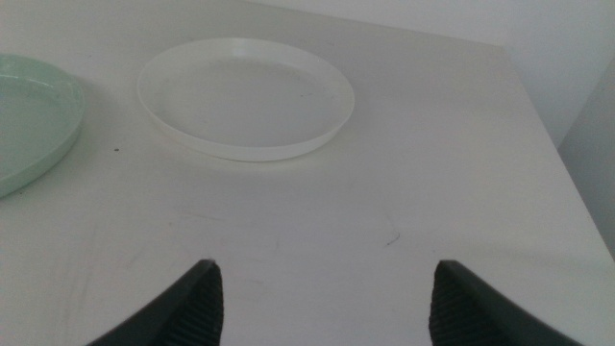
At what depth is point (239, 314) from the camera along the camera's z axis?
9.68 inches

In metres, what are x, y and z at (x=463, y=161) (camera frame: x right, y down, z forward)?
(0.136, -0.009, 0.381)

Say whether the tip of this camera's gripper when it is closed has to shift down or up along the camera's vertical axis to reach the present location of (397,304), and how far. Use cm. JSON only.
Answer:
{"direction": "down", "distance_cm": 4.8}

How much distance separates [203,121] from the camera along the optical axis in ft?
1.218

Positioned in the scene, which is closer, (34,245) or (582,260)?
(34,245)

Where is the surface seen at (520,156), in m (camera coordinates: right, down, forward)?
(0.194, -0.014, 0.399)

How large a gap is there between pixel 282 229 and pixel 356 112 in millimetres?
167

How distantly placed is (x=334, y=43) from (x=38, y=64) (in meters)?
0.308

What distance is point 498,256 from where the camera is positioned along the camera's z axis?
304 mm

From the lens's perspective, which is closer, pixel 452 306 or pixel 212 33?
pixel 452 306

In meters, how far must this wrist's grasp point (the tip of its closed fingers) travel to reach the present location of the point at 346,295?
0.153

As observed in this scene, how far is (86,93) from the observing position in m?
0.381

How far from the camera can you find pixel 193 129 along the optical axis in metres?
0.362

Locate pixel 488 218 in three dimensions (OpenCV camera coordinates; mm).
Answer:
(137, 35, 331)

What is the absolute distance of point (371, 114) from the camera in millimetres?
418

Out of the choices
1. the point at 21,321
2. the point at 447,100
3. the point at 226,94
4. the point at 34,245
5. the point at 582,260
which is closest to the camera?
the point at 21,321

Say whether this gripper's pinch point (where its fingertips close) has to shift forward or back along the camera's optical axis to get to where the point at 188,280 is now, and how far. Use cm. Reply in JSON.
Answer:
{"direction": "back", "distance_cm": 2.0}

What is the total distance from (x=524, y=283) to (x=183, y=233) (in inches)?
8.93

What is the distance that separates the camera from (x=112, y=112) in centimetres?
36.5

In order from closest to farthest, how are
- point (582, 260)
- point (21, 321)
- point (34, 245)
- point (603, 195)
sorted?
point (21, 321), point (34, 245), point (582, 260), point (603, 195)

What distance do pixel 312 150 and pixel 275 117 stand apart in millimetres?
51

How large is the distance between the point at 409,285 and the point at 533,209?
0.141 metres

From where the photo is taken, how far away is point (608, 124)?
0.560 metres

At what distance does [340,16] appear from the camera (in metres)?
0.584

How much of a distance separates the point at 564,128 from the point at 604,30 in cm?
15.3

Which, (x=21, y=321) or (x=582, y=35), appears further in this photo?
(x=582, y=35)

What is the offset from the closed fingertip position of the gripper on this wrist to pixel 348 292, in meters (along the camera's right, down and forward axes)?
(0.018, 0.042, 0.148)
